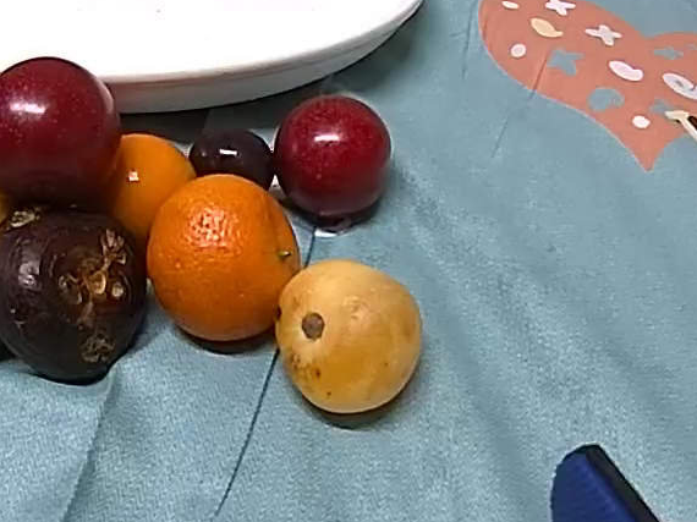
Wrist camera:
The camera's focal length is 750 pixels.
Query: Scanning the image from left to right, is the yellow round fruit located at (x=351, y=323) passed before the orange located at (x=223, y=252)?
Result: no
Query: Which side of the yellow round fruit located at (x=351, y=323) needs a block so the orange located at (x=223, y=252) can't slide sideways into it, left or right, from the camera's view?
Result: left
